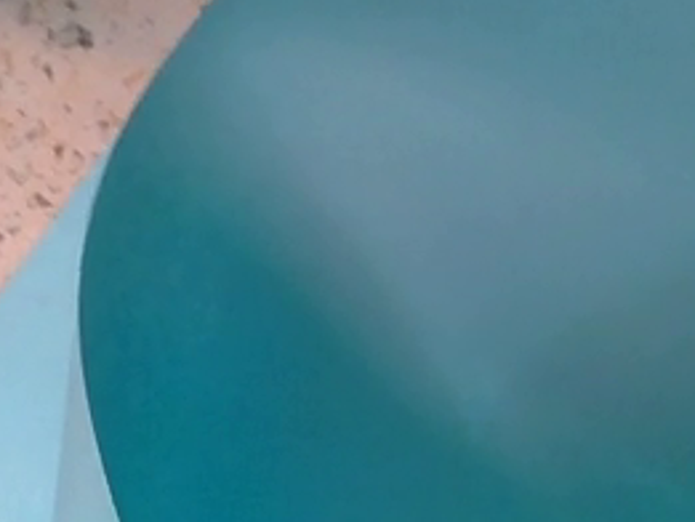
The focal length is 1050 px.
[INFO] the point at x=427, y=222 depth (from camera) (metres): 0.126
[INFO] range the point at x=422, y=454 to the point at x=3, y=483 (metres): 0.060
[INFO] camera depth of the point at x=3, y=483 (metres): 0.141
